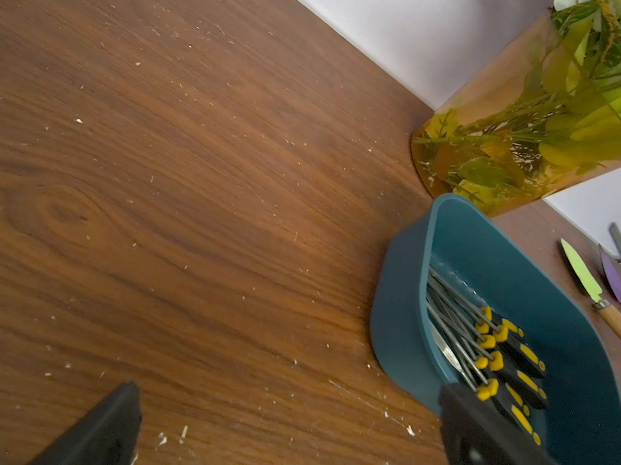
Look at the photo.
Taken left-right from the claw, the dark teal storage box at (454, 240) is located 164 millimetres to the right.
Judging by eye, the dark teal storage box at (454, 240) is 300 millimetres from the camera.
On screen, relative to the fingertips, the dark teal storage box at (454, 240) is higher.
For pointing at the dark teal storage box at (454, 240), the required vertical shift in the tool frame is down.
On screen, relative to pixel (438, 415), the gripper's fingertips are higher.
